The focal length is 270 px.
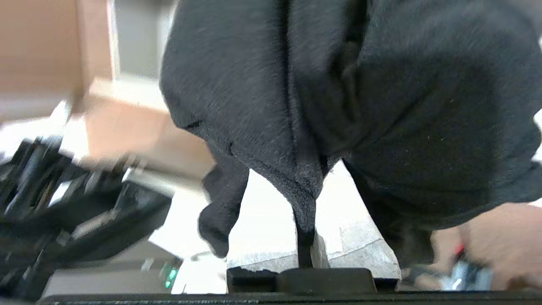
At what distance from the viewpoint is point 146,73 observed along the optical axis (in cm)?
87.6
